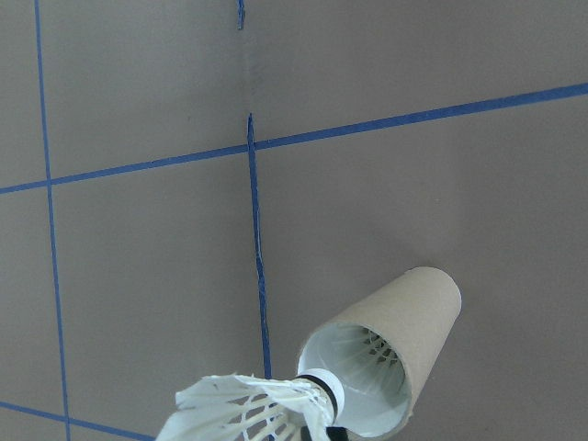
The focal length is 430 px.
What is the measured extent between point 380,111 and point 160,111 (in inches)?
12.20

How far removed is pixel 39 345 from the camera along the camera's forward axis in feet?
2.44

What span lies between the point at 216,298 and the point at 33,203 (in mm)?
409

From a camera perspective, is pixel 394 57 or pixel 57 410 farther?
pixel 57 410

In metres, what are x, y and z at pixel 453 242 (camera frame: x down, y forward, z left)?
(0.013, 0.421, -0.156)

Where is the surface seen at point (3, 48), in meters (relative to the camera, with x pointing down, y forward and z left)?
(-0.318, 0.760, 0.512)

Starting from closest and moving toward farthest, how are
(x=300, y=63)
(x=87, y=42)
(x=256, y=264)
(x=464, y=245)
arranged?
(x=464, y=245)
(x=300, y=63)
(x=256, y=264)
(x=87, y=42)

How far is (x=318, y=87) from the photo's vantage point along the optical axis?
481mm

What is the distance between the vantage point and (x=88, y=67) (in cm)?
65.7

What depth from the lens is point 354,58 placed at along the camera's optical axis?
1.511 feet

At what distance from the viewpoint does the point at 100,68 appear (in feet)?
2.11

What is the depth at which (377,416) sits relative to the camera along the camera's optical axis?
258 millimetres

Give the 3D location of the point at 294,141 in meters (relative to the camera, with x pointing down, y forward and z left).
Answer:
(-0.101, 0.498, -0.001)

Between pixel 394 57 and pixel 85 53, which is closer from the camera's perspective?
pixel 394 57

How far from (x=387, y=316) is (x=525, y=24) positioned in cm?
30.6

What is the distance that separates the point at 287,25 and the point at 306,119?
113mm

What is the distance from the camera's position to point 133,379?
2.090 feet

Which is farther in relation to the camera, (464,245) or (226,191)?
(226,191)

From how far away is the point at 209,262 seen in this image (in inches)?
22.12

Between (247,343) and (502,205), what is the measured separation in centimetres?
33.0

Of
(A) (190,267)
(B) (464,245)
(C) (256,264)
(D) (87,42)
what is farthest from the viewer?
(D) (87,42)

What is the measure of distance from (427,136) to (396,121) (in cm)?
3.6

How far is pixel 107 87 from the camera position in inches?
25.12
